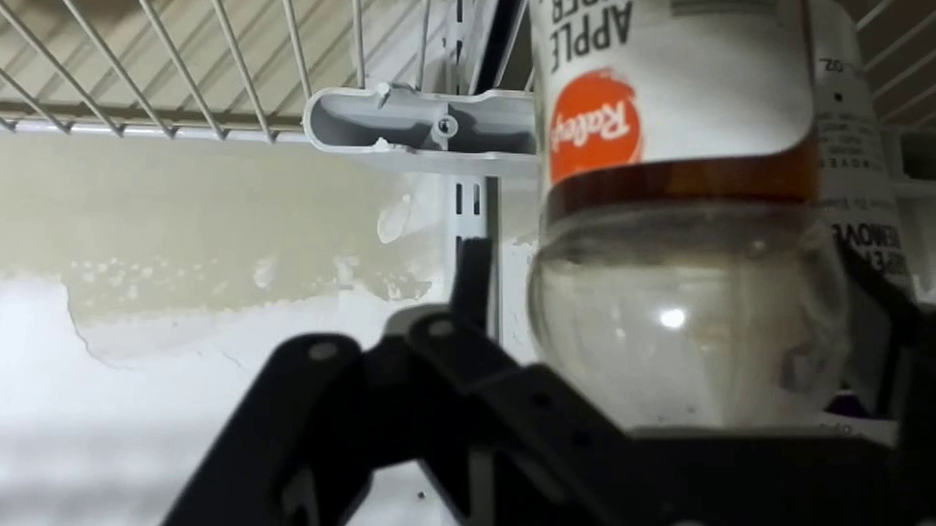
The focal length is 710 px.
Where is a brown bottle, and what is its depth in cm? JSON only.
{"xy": [687, 279], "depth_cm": 12.4}
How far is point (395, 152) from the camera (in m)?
0.314
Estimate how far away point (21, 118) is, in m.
0.394
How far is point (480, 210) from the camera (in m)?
0.405
